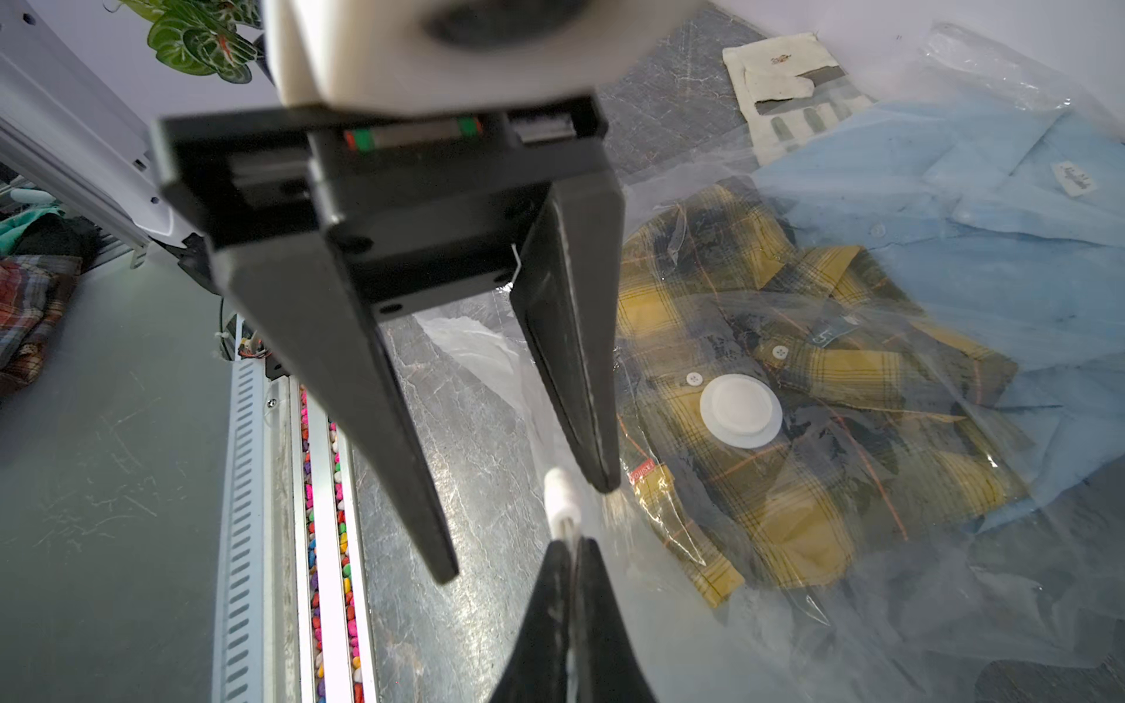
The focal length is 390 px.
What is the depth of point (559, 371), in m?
0.125
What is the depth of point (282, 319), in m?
0.078
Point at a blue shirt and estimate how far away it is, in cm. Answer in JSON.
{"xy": [974, 214], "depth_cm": 31.6}
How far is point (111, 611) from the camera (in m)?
0.368
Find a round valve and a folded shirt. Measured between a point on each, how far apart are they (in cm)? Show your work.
Round valve: at (740, 410), depth ≈ 30.8 cm
Folded shirt: at (791, 341), depth ≈ 32.7 cm
Difference in the image plane ≈ 7.1 cm
Depth difference = 32.7 − 30.8 = 1.9 cm
Total distance = √(difference in the image plane² + depth difference²) = √(7.1² + 1.9²) = 7.3 cm
